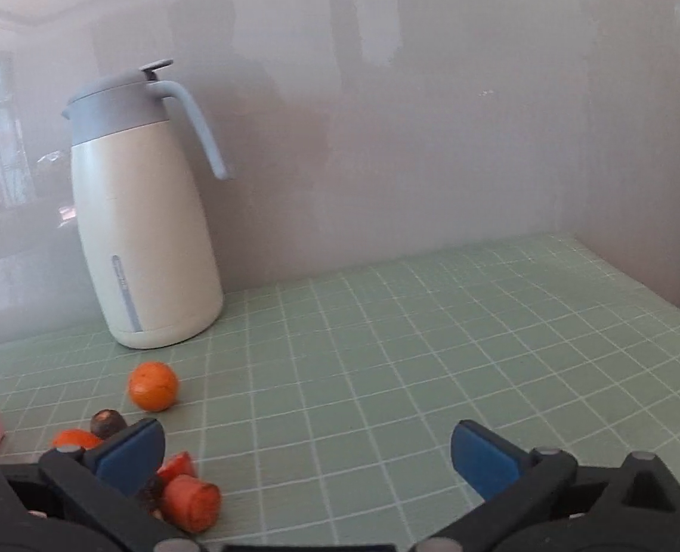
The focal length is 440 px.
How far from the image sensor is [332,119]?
0.492 metres

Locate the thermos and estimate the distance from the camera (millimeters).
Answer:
(144, 224), 370 millimeters

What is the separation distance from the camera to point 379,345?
1.217ft

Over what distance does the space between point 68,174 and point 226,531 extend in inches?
17.50

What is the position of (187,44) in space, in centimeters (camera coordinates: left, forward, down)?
(16.5, 43.2, -26.5)

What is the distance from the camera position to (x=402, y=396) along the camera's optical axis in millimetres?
304

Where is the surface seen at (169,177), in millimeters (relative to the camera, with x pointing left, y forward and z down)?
(153, 379, -92)

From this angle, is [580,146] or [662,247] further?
[662,247]

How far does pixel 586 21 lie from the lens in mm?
500

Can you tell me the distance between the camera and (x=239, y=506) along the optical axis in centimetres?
22.5

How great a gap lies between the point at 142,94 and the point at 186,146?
0.108m

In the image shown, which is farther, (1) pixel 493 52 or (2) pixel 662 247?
(2) pixel 662 247

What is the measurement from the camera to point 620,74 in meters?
0.535

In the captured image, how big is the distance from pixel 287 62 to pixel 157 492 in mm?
443

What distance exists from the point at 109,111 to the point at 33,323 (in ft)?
1.099

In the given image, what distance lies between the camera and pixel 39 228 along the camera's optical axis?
1.514 feet

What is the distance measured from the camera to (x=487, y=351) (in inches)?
13.46
